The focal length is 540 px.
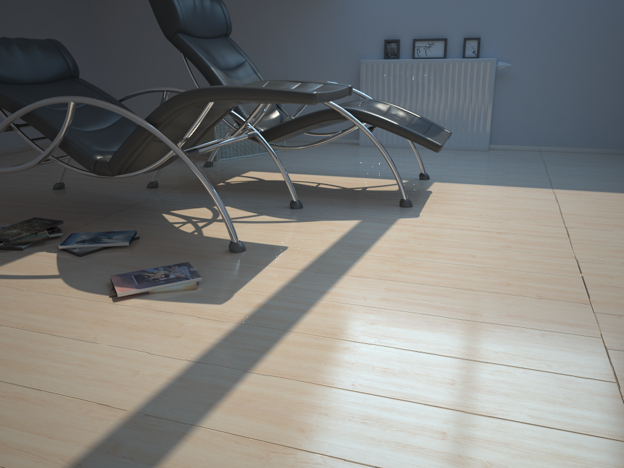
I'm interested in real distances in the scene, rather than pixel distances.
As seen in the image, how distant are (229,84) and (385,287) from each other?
200cm

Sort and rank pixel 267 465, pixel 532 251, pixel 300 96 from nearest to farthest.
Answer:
1. pixel 267 465
2. pixel 300 96
3. pixel 532 251

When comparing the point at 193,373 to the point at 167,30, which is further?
the point at 167,30

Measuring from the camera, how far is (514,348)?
5.23 ft

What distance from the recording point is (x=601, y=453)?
3.85 feet

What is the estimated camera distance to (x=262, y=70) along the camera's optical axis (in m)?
5.47

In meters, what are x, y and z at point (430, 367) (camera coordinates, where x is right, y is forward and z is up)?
(0.33, 1.51, -0.37)

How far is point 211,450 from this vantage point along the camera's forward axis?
1.20m

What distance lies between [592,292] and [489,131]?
312 centimetres

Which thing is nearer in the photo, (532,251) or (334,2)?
(532,251)

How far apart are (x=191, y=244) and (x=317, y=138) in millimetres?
3195

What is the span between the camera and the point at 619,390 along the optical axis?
1.39 m

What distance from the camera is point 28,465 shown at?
1.16 metres

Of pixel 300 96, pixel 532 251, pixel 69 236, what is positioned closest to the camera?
pixel 300 96

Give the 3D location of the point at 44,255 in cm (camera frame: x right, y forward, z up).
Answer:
(-119, 242, -9)

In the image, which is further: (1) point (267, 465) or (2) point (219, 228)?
(2) point (219, 228)

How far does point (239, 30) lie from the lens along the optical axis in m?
5.43

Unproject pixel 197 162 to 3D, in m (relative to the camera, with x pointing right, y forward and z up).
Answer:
(-0.96, 4.53, 0.60)

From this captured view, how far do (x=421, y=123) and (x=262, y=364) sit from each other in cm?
236

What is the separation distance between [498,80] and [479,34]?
430 millimetres

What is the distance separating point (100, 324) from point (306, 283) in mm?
744

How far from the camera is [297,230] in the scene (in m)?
2.71

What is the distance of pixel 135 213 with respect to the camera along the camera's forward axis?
305 centimetres
